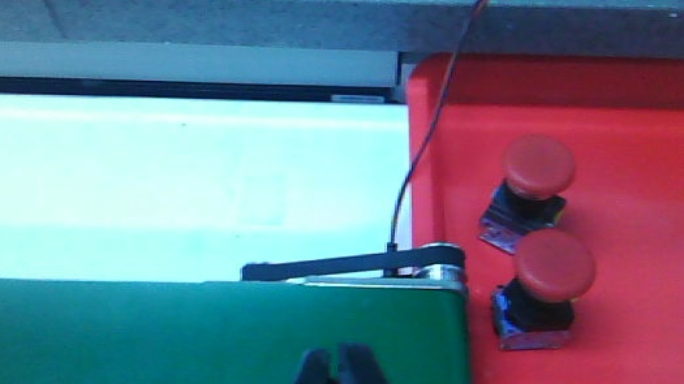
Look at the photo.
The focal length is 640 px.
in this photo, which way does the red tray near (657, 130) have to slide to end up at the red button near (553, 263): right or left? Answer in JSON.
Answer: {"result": "left"}
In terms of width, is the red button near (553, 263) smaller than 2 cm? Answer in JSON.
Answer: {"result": false}
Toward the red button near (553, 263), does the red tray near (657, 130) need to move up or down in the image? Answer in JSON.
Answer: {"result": "down"}
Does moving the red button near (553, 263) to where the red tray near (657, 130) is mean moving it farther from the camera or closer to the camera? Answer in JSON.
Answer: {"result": "farther"}
